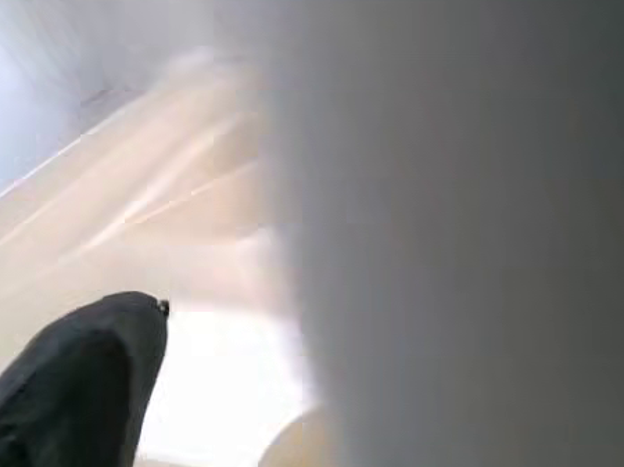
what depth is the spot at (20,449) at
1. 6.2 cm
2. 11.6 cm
1. 6.2 cm
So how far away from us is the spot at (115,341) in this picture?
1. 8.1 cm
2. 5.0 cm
1. 8.1 cm
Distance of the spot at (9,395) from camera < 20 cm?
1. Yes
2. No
1. Yes
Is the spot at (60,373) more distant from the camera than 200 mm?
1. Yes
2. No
2. No
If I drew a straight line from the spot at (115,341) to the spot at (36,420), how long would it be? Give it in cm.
1.8 cm
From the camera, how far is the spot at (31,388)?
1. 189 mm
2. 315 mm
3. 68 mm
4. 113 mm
3. 68 mm
